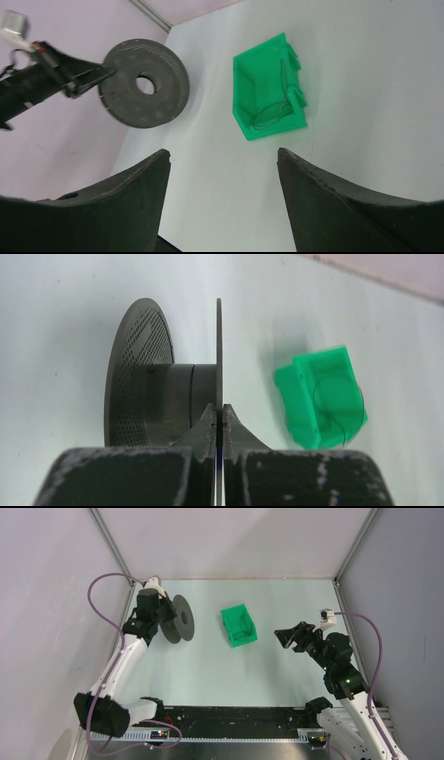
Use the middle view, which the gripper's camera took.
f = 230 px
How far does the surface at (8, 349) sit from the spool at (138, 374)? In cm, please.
26.5 cm.
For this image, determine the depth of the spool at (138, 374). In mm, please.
179 mm.
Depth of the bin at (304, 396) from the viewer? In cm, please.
36.4 cm.
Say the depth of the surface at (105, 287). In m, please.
0.362 m.
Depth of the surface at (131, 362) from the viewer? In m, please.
0.168 m.
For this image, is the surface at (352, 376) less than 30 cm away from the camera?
No.
